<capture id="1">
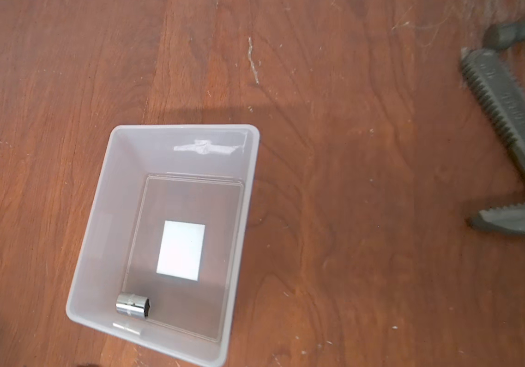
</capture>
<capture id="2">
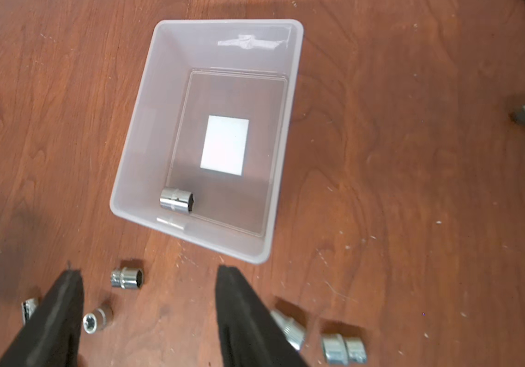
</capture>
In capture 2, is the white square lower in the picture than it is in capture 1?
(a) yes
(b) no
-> b
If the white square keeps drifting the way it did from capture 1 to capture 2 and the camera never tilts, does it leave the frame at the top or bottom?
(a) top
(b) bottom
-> a
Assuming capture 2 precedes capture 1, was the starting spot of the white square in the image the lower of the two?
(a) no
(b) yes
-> a
